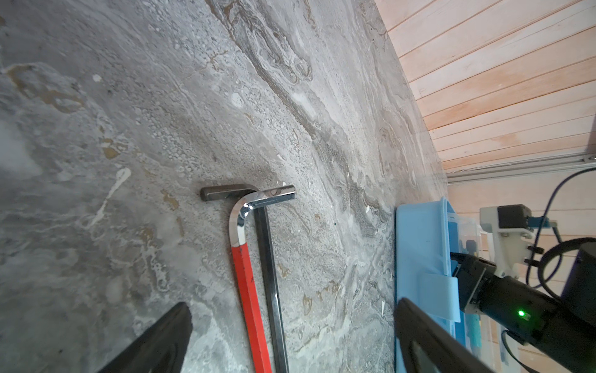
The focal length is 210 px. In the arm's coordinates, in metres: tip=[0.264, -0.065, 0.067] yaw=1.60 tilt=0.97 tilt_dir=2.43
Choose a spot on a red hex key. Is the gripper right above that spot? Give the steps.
Red hex key: at (247, 283)
Spot straight below the gripper: (225, 290)
Offset right in the picture ≈ 0.009 m
Offset up in the picture ≈ 0.004 m
Picture right, in the arm's axes = (cos(yaw), sin(yaw)) = (cos(1.60), sin(1.60)) = (-0.029, 1.000)
Picture up, in the arm's axes = (-sin(yaw), cos(yaw)) = (-1.000, -0.029)
Move = offset right * picture right + offset up * picture up = 0.009 * (-0.029, 1.000) + 0.004 * (-1.000, -0.029) = (-0.004, 0.009) m
New position = tip + move = (0.264, -0.065) + (-0.004, 0.009) = (0.260, -0.056) m
Length of the move = sqrt((-0.004)^2 + 0.009^2) = 0.010 m
Lined up (within 0.02 m)? 0.010 < 0.02, so yes
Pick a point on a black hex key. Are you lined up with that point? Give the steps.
Black hex key: at (271, 258)
Spot straight below the gripper: (225, 290)
Offset right in the picture ≈ 0.031 m
Offset up in the picture ≈ 0.017 m
Picture right, in the arm's axes = (cos(yaw), sin(yaw)) = (cos(1.60), sin(1.60)) = (-0.029, 1.000)
Picture up, in the arm's axes = (-sin(yaw), cos(yaw)) = (-1.000, -0.029)
Move = offset right * picture right + offset up * picture up = 0.031 * (-0.029, 1.000) + 0.017 * (-1.000, -0.029) = (-0.018, 0.031) m
New position = tip + move = (0.264, -0.065) + (-0.018, 0.031) = (0.246, -0.034) m
Length of the move = sqrt((-0.018)^2 + 0.031^2) = 0.036 m
Lined up (within 0.02 m)? 0.036 >= 0.02, so no
